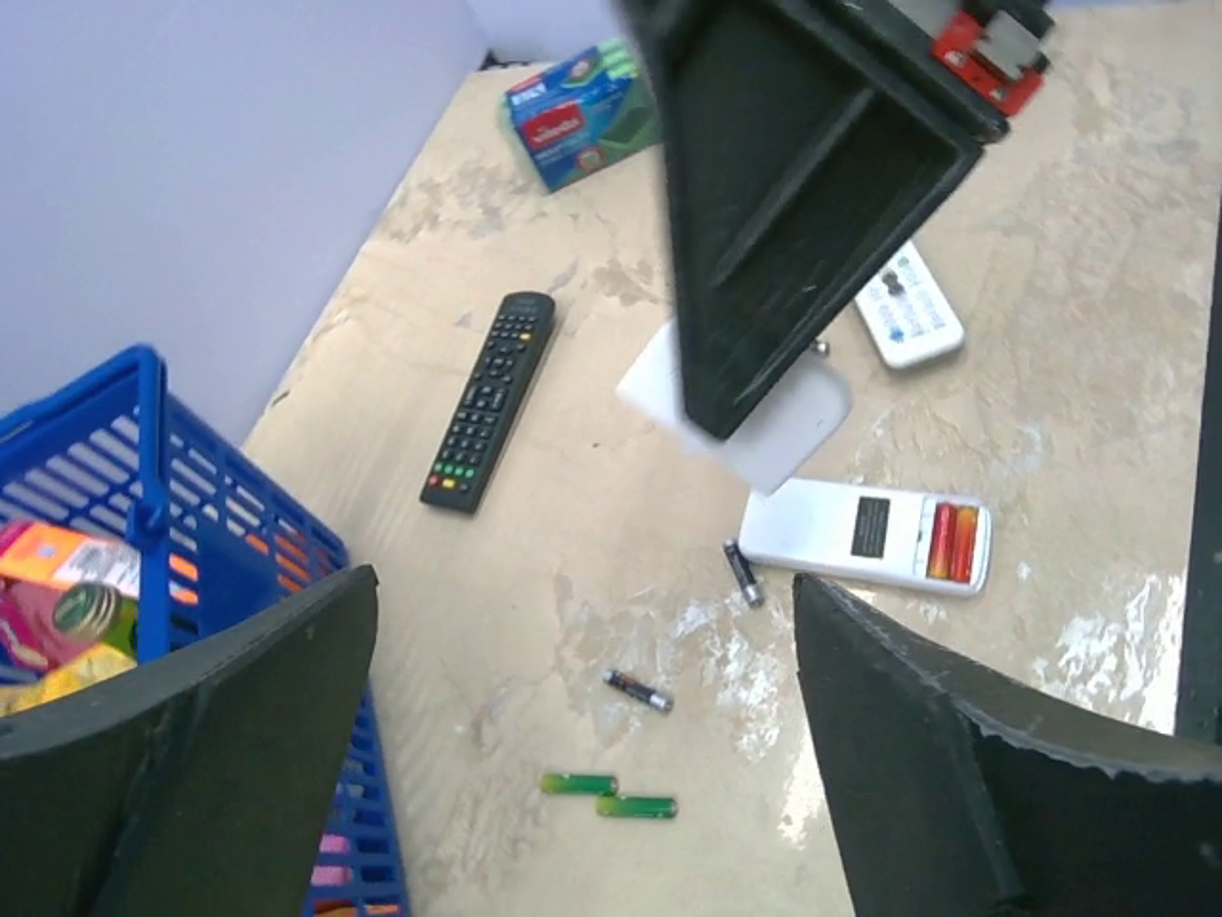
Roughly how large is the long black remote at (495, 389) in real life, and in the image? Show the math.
True size ≈ 18.3 cm
Edge pixels: (446, 507), (537, 292)
Apparent size = √((537 − 446)² + (507 − 292)²) = 233 px
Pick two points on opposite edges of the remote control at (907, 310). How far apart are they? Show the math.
True size ≈ 5.1 cm
Edge pixels: (869, 334), (939, 291)
Apparent size = √((939 − 869)² + (334 − 291)²) = 82 px
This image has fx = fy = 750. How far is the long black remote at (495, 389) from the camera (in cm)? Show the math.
Depth = focal length × true size ÷ apparent size = 750 × 18.3 ÷ 233 = 58.9 cm
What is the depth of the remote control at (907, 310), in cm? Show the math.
Depth = focal length × true size ÷ apparent size = 750 × 5.1 ÷ 82 = 46.6 cm
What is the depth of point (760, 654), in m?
0.421
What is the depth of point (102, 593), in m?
0.359
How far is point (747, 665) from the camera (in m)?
0.421
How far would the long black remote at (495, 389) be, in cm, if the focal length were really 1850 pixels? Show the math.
Depth = focal length × true size ÷ apparent size = 1850 × 18.3 ÷ 233 = 145.3 cm
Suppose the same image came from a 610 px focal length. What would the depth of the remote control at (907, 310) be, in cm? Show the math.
Depth = focal length × true size ÷ apparent size = 610 × 5.1 ÷ 82 = 37.9 cm
